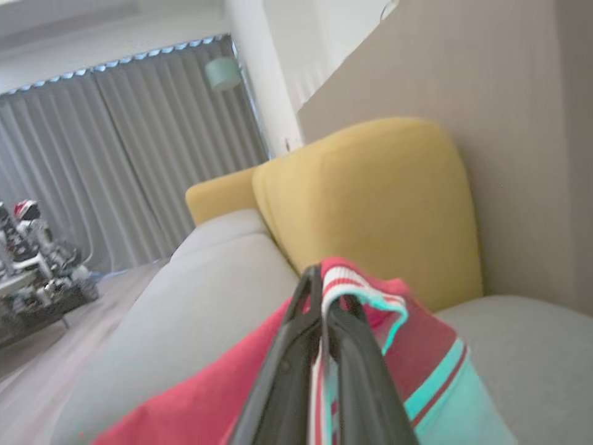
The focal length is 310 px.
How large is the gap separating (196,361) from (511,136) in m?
0.66

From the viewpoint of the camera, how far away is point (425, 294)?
1.772 feet

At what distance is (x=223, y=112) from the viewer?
11.723 ft

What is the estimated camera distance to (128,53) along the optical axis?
3369 millimetres

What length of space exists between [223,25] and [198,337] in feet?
12.29

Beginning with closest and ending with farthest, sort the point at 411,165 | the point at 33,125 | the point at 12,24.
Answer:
the point at 411,165, the point at 12,24, the point at 33,125

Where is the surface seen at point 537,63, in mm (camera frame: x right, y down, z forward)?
(317, -210, 386)

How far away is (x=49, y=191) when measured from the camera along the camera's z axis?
11.083 ft

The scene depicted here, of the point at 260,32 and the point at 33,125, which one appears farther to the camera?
the point at 33,125

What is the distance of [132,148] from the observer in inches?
136.09

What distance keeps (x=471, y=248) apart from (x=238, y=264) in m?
0.72

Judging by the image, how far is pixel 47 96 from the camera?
3.30 m

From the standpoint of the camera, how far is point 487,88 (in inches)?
18.79

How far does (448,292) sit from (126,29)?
4.03 meters

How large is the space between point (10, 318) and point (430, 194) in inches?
122.19

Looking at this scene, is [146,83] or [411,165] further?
[146,83]

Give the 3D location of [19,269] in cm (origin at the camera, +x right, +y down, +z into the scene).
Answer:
(-210.2, 35.7, 239.4)

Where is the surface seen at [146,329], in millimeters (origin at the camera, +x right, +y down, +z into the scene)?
(-363, 260, 748)

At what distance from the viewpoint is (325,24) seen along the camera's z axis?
1.66 m

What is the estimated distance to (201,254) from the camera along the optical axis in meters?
1.35

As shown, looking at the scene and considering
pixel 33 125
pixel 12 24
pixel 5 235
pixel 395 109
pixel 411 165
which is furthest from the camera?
pixel 33 125

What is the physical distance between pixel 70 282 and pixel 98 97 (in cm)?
193.5

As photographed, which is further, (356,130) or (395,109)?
(395,109)
